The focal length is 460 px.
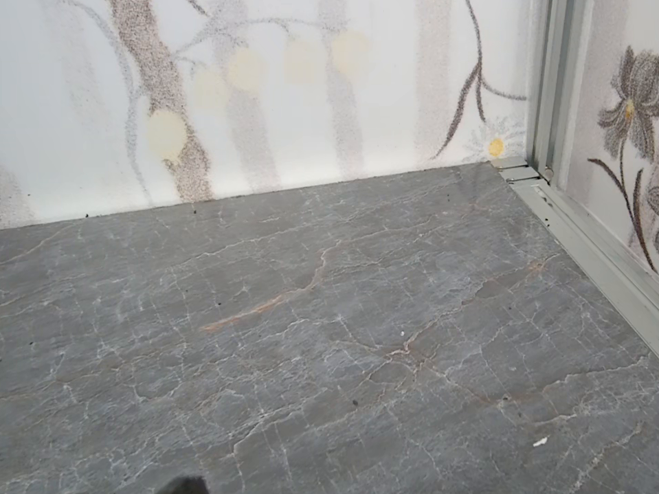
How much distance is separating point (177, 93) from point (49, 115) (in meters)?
0.110

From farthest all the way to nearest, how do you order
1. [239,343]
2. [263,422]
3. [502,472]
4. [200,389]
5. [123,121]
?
[123,121], [239,343], [200,389], [263,422], [502,472]

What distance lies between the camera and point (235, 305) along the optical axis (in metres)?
0.346

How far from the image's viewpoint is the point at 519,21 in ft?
1.504

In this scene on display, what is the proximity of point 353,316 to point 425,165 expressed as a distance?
10.27 inches

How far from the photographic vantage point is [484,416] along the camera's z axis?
0.240 m

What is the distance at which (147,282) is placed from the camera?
384mm

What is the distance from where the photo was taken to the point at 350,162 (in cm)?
51.8

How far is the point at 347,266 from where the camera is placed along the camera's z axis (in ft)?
1.198

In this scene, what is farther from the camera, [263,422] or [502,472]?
[263,422]

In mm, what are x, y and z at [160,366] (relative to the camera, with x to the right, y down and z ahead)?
(-97, 67, 311)

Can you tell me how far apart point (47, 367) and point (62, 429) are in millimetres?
54

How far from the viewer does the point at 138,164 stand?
1.660ft

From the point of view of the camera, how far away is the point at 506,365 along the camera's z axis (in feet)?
0.863

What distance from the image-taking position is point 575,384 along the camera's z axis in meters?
0.243

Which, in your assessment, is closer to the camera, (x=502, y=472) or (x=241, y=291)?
(x=502, y=472)

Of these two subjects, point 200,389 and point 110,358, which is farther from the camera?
point 110,358

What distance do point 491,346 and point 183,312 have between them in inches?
8.21

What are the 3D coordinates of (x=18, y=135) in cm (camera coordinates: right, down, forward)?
(-27.0, -9.4, 48.9)

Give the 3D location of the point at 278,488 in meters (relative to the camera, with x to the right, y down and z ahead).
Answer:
(-0.021, 0.107, 0.233)

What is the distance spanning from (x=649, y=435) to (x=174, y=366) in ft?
0.887

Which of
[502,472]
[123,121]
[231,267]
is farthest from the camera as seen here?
[123,121]

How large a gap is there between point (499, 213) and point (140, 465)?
305 millimetres
